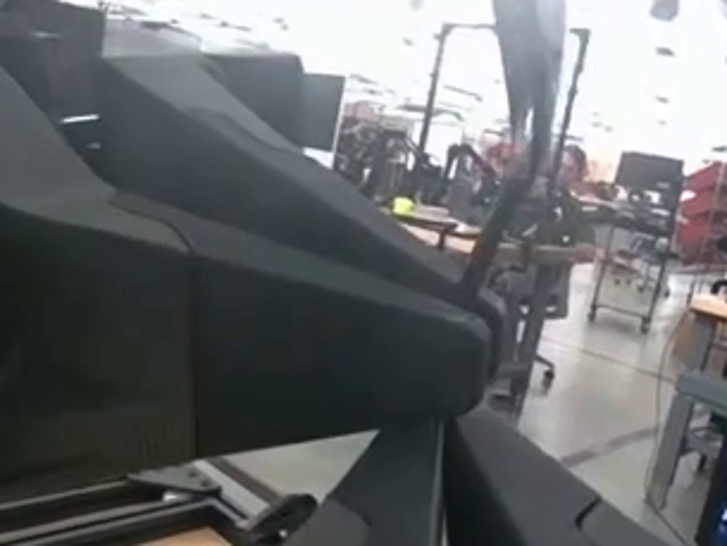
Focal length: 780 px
Relative to the camera, the spot at (644, 13) sits at a depth of 447 centimeters.
The estimated depth of the spot at (511, 532) from the camera is 7 centimeters.
Of the spot at (127, 253) and the spot at (706, 394), the lower depth value goes to the spot at (127, 253).
